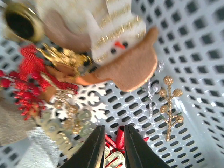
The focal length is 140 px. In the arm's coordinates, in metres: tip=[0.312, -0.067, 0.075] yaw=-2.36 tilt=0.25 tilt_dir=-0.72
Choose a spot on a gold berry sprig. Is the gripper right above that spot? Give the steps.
Gold berry sprig: pixel (169, 105)
Spot straight below the gripper: (115, 103)
Error right in the picture ≈ 0.056 m
Error up in the picture ≈ 0.002 m
Picture right, in the arm's axes = (cos(yaw), sin(yaw)) = (cos(-2.36), sin(-2.36)) = (-0.710, -0.704)
Picture up, in the arm's axes = (-sin(yaw), cos(yaw)) = (0.704, -0.710)
Move = error right * picture right + error up * picture up = 0.056 * (-0.710, -0.704) + 0.002 * (0.704, -0.710) = (-0.038, -0.041) m
Goal = tip + move = (0.312, -0.067) + (-0.038, -0.041) = (0.274, -0.108) m
Distance to move = sqrt((-0.038)^2 + (-0.041)^2) = 0.056 m
Lined up (within 0.02 m)? 0.056 >= 0.02, so no
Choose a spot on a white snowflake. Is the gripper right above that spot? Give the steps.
White snowflake: pixel (91, 101)
Spot straight below the gripper: (115, 103)
Error right in the picture ≈ -0.026 m
Error up in the picture ≈ 0.003 m
Picture right, in the arm's axes = (cos(yaw), sin(yaw)) = (cos(-2.36), sin(-2.36)) = (-0.710, -0.704)
Picture up, in the arm's axes = (-sin(yaw), cos(yaw)) = (0.704, -0.710)
Move = error right * picture right + error up * picture up = -0.026 * (-0.710, -0.704) + 0.003 * (0.704, -0.710) = (0.021, 0.016) m
Goal = tip + move = (0.312, -0.067) + (0.021, 0.016) = (0.333, -0.051) m
Distance to move = sqrt(0.021^2 + 0.016^2) = 0.026 m
Lined up (within 0.02 m)? 0.026 >= 0.02, so no
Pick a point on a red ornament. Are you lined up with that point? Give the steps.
Red ornament: pixel (120, 136)
Spot straight below the gripper: (115, 103)
Error right in the picture ≈ 0.005 m
Error up in the picture ≈ -0.035 m
Picture right, in the arm's axes = (cos(yaw), sin(yaw)) = (cos(-2.36), sin(-2.36)) = (-0.710, -0.704)
Picture up, in the arm's axes = (-sin(yaw), cos(yaw)) = (0.704, -0.710)
Move = error right * picture right + error up * picture up = 0.005 * (-0.710, -0.704) + (-0.035) * (0.704, -0.710) = (-0.028, 0.021) m
Goal = tip + move = (0.312, -0.067) + (-0.028, 0.021) = (0.284, -0.046) m
Distance to move = sqrt((-0.028)^2 + 0.021^2) = 0.035 m
Lined up (within 0.02 m)? 0.035 >= 0.02, so no
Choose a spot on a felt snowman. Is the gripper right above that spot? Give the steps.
Felt snowman: pixel (119, 45)
Spot straight below the gripper: (115, 103)
Error right in the picture ≈ 0.004 m
Error up in the picture ≈ 0.061 m
Picture right, in the arm's axes = (cos(yaw), sin(yaw)) = (cos(-2.36), sin(-2.36)) = (-0.710, -0.704)
Picture up, in the arm's axes = (-sin(yaw), cos(yaw)) = (0.704, -0.710)
Move = error right * picture right + error up * picture up = 0.004 * (-0.710, -0.704) + 0.061 * (0.704, -0.710) = (0.040, -0.046) m
Goal = tip + move = (0.312, -0.067) + (0.040, -0.046) = (0.352, -0.113) m
Distance to move = sqrt(0.040^2 + (-0.046)^2) = 0.061 m
Lined up (within 0.02 m)? 0.061 >= 0.02, so no
